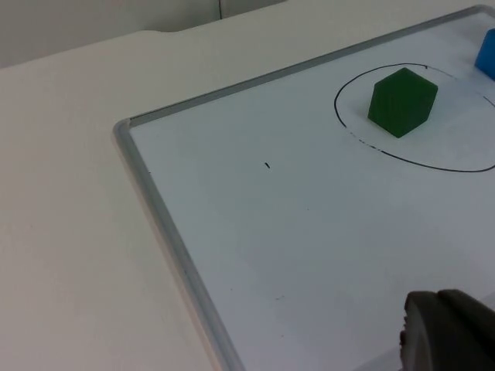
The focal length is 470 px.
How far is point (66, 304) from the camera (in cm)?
42.2
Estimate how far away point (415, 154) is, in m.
0.53
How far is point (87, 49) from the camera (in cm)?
68.8
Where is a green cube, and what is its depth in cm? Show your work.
Location: (403, 100)
Edges: (384, 129), (417, 75)
Apparent size = √((417 − 384)² + (129 − 75)²) = 63 px
Real size ≈ 6.9 cm
Distance = focal length × real size ÷ apparent size = 470 × 6.9 ÷ 63 = 51.5 cm
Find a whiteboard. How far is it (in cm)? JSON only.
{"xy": [303, 218], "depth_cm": 47.7}
